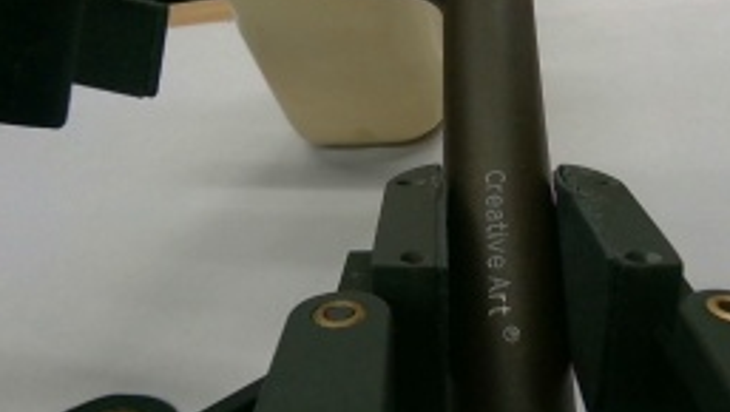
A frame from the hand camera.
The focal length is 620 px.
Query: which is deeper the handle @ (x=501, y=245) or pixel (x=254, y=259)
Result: pixel (x=254, y=259)
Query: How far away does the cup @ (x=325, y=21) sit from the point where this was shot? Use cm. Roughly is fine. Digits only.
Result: 26
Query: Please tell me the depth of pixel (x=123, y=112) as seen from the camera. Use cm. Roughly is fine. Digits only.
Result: 45
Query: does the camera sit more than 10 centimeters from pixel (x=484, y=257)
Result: nope
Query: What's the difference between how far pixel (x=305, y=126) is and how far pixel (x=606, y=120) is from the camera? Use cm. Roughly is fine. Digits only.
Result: 5
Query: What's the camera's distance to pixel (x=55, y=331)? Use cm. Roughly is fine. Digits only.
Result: 28
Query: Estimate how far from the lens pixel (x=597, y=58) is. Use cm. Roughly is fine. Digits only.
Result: 30
